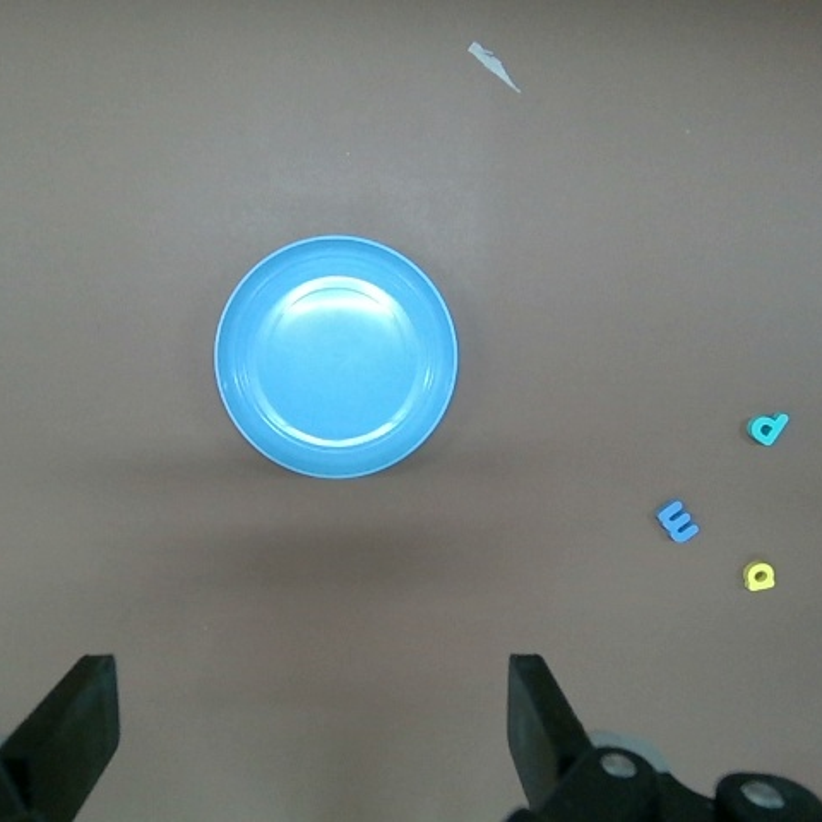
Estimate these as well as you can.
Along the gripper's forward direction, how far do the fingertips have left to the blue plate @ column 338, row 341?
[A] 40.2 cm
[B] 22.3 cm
[A] 40.2 cm
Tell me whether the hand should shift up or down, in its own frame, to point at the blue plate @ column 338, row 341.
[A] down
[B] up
[B] up
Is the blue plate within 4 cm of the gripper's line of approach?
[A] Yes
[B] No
[B] No
